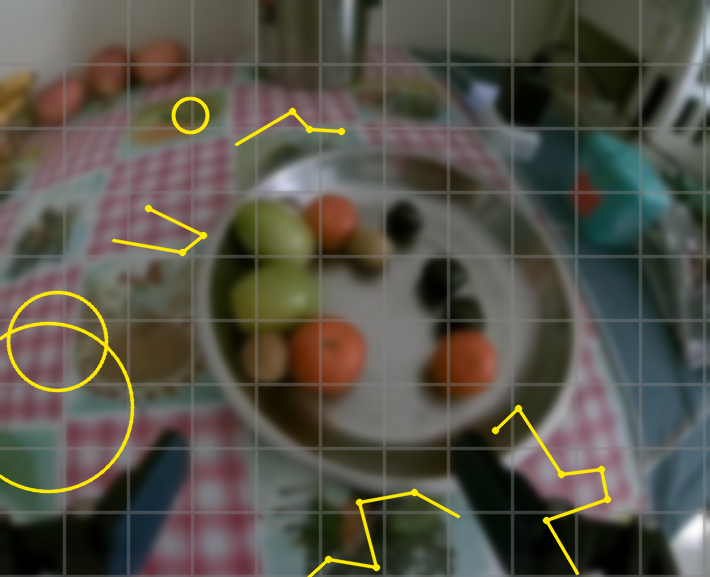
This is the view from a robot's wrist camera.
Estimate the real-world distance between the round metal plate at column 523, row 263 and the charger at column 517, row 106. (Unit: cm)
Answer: 17.5 centimetres
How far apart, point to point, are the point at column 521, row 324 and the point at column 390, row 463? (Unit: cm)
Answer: 12.7 centimetres
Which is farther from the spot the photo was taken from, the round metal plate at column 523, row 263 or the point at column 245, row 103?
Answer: The point at column 245, row 103
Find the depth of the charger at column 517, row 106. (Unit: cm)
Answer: 29.0 centimetres
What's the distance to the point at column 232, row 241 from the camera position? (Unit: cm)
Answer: 20.5 centimetres
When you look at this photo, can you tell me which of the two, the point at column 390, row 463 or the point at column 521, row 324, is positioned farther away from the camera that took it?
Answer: The point at column 521, row 324
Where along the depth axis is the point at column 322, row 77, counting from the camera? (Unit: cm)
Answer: 34.9 centimetres
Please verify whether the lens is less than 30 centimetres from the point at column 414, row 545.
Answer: Yes
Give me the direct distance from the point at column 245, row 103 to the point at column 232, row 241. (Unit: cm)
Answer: 21.7 centimetres
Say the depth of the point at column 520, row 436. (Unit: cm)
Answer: 15.5 centimetres
